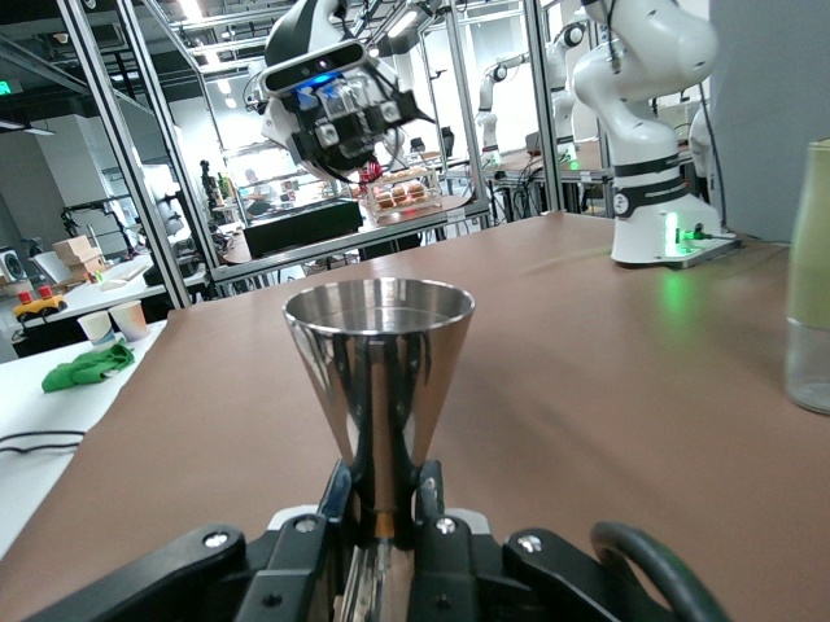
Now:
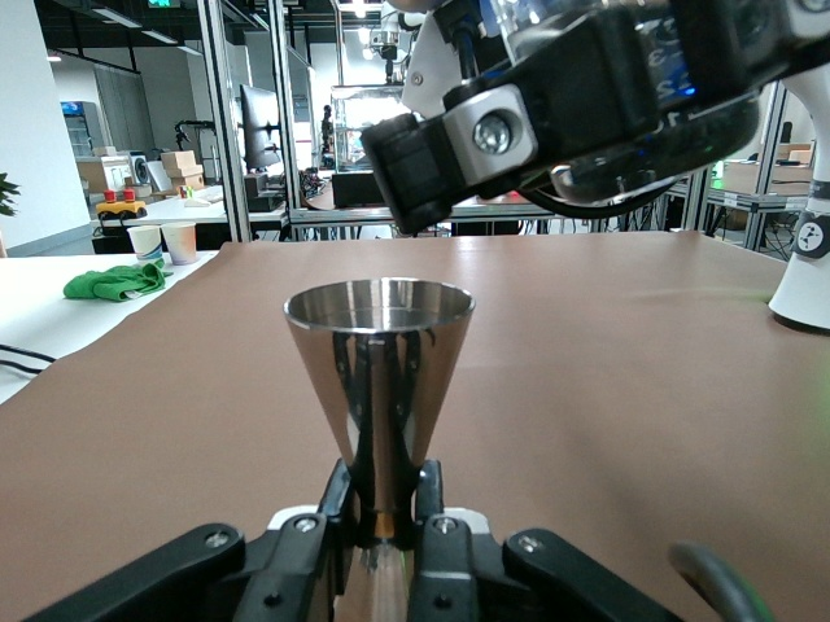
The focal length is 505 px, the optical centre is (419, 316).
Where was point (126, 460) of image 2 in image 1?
[198, 471]
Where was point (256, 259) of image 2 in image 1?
[206, 318]
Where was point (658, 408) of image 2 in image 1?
[549, 341]
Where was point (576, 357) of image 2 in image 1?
[490, 324]
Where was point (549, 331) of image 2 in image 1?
hidden
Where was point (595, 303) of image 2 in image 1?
[495, 284]
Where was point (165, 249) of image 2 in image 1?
[117, 330]
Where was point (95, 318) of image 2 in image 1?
[89, 397]
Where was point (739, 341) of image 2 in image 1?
[596, 285]
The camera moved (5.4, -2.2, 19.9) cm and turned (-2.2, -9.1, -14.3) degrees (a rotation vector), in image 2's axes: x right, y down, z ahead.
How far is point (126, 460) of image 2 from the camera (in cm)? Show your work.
Same point in image 1: (198, 471)
Lens distortion: small
With the camera's turn undone = (198, 471) rotated by (2.2, 9.1, 14.3) degrees = (262, 396)
Disparity in x = 262 - 126 = 136 px
Pixels from centre = 262 - 419 = -157 px
Depth = (focal length · move right - pixels from centre · move ahead) / disparity = (505 · 5.4 - (-157) · 19.9) / 136 = (2727 - (-3124.3)) / 136 = 5851.3 / 136 = 43.0 cm
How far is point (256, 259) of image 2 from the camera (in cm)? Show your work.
Same point in image 1: (206, 318)
Lens distortion: small
With the camera's turn undone = (206, 318) rotated by (2.2, 9.1, 14.3) degrees = (302, 259)
Disparity in x = 302 - 256 = 46 px
Pixels from centre = 302 - 419 = -117 px
Depth = (focal length · move right - pixels from centre · move ahead) / disparity = (505 · 5.4 - (-117) · 19.9) / 46 = (2727 - (-2328.3)) / 46 = 5055.3 / 46 = 109.9 cm
